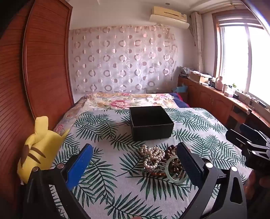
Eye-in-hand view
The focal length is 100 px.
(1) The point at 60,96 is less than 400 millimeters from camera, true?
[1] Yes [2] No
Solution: 2
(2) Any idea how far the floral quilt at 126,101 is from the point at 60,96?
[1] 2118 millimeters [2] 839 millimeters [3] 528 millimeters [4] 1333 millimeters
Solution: 2
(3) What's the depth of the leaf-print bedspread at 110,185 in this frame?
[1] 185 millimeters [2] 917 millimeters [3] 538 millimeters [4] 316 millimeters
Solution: 1
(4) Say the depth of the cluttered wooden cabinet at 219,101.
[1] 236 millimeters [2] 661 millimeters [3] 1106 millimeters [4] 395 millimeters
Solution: 3
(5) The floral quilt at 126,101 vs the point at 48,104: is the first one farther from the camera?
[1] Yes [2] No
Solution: 1
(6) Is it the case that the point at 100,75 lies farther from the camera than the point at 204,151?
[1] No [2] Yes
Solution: 2
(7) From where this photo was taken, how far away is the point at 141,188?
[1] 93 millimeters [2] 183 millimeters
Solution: 2
